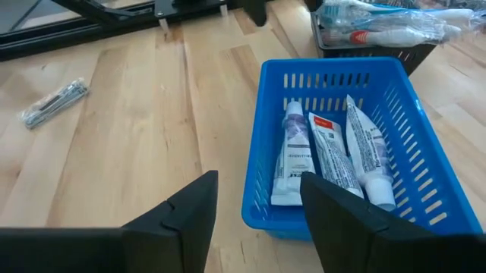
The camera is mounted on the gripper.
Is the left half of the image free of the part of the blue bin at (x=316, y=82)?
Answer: Yes.
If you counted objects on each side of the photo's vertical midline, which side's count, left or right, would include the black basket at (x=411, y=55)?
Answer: Right.
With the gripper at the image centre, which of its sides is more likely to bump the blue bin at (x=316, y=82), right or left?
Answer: Right.
